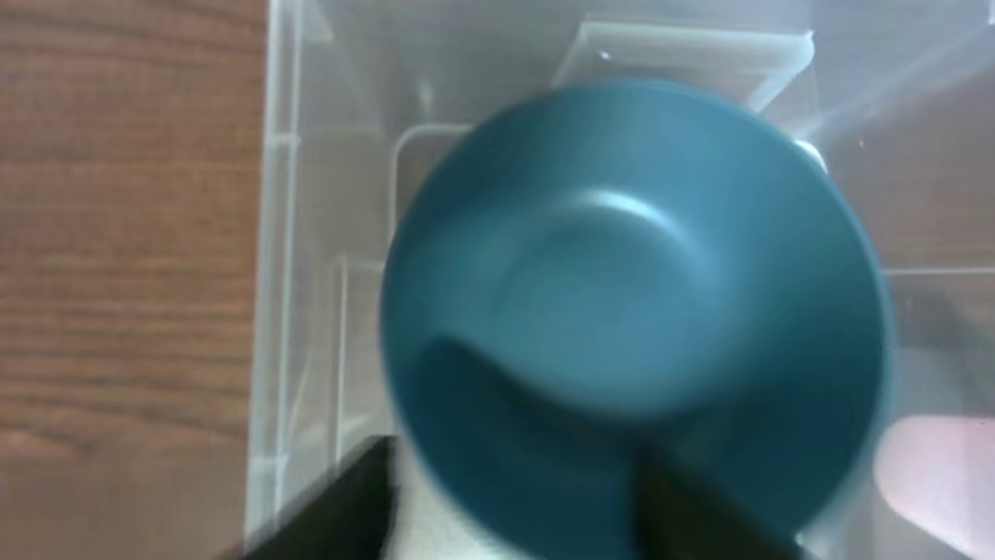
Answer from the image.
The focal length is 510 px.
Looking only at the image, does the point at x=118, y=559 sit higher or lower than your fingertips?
lower
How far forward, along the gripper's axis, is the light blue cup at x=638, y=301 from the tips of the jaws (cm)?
12.7cm
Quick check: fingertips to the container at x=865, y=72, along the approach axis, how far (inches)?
9.9in
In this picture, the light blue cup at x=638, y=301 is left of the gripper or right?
right
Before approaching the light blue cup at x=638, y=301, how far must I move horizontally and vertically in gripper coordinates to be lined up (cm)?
6.2cm to the right; 3.5cm down
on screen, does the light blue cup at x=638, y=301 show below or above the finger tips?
above
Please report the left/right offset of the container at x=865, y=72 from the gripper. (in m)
0.217m to the right
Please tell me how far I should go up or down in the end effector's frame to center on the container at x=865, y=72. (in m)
0.053m up
